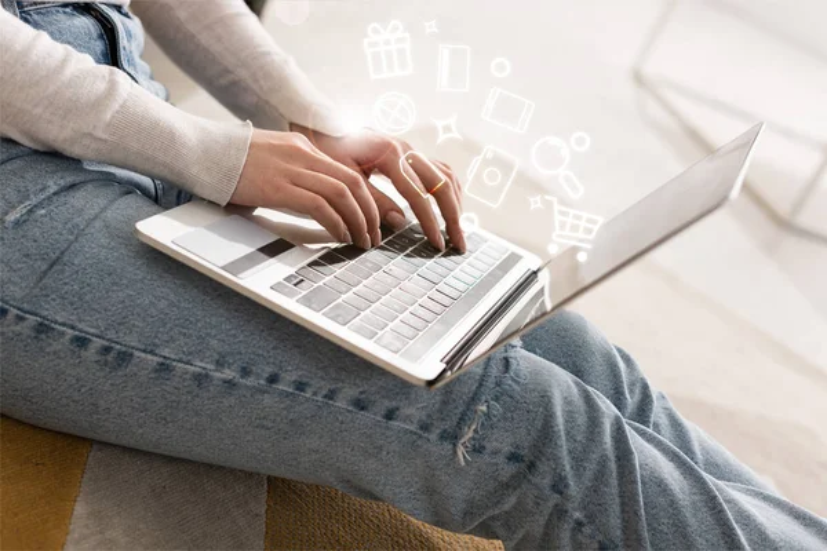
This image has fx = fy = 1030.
Estimate how far the laptop keyboard located at column 393, row 285 lies from the laptop touchpad located at column 233, row 245 in the physical scene. Roughly is fine.
about 11 cm

Quick one: depth of the laptop screen located at column 620, row 236? Roughly is fine.
about 66 cm

What's the camera's distance to the laptop touchpad located at column 233, row 245? Roughly is fine.
about 65 cm

Camera-wise, pixel column 236, row 141 or pixel column 228, row 8, which is closer?
pixel column 236, row 141

How far does the camera sit from the laptop keyboard located at column 393, row 285? Roughly is fine.
about 70 cm

Is the gap between the camera and pixel column 141, row 117 smaller than 30 cm? True or false?
false

From pixel column 141, row 117, how far is the laptop screen located at column 620, row 236? Roughly is fine.
about 32 cm

